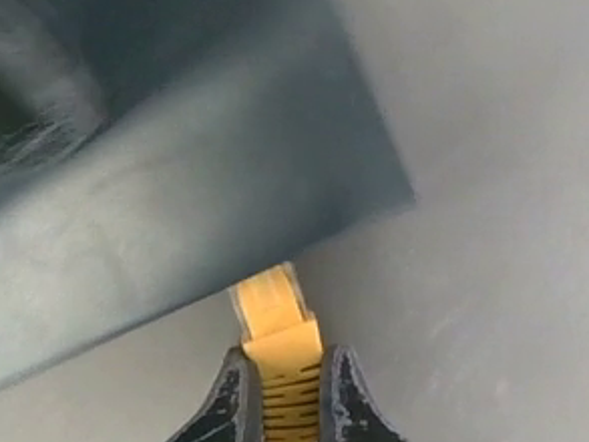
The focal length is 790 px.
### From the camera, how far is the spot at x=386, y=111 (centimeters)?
Seen from the camera, the spot at x=386, y=111 lies at a depth of 15.5 centimeters.

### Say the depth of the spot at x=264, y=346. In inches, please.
Seen from the camera, the spot at x=264, y=346 lies at a depth of 5.2 inches.

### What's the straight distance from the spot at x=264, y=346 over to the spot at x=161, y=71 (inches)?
The segment joining the spot at x=264, y=346 and the spot at x=161, y=71 has a length of 1.9 inches.

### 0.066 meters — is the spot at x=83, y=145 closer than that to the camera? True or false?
false

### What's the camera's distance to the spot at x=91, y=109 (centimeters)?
Seen from the camera, the spot at x=91, y=109 lies at a depth of 12.6 centimeters.

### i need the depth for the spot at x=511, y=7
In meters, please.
The spot at x=511, y=7 has a depth from the camera of 0.155 meters.

